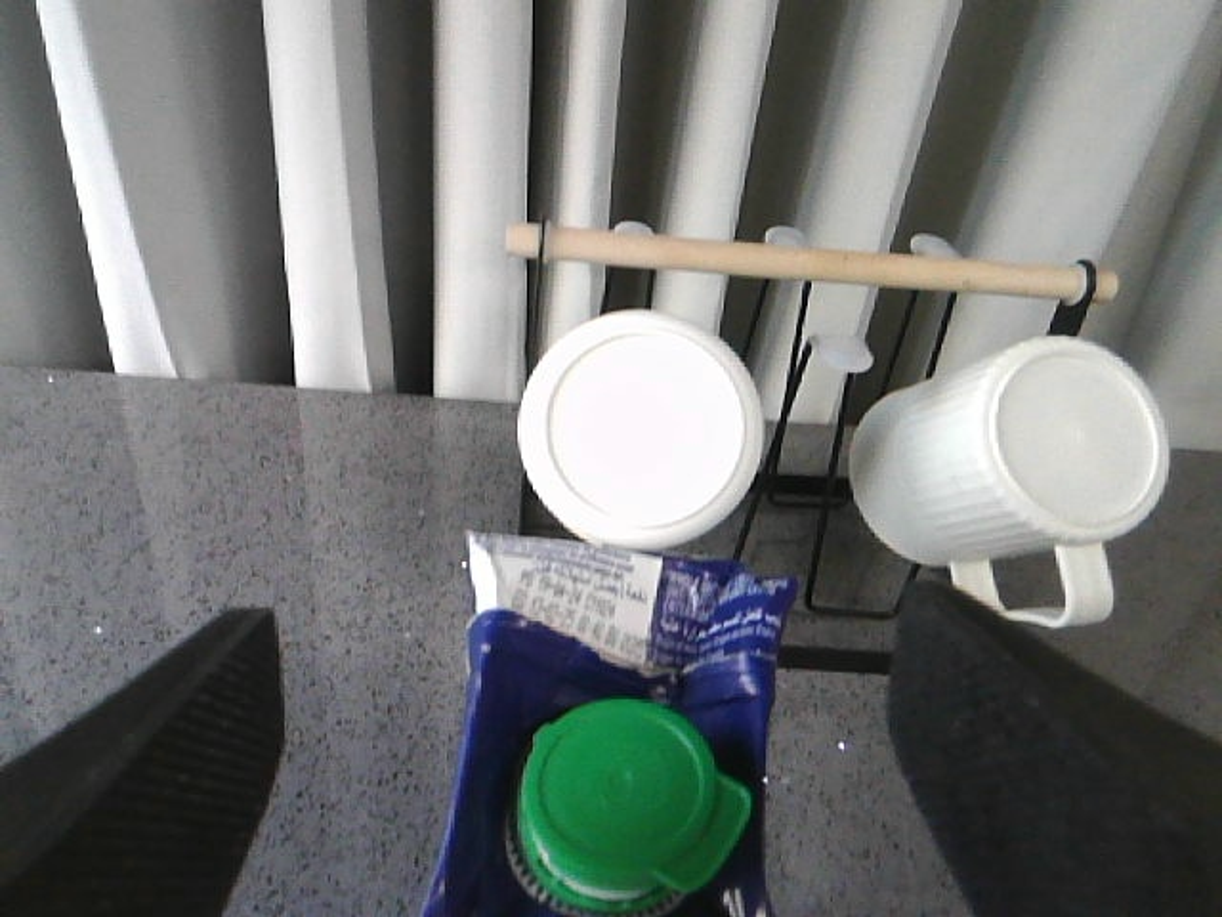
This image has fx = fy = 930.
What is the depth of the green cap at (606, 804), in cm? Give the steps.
Real size ≈ 3.5 cm
Endpoints: (521, 784), (742, 836)
Apparent size = √((742 - 521)² + (836 - 784)²) = 227 px
Distance from the camera = focal length × real size / apparent size = 930 × 3.5 / 227 = 14.3 cm
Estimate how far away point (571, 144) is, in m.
0.47
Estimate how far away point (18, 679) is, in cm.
38.0
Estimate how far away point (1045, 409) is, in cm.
32.9
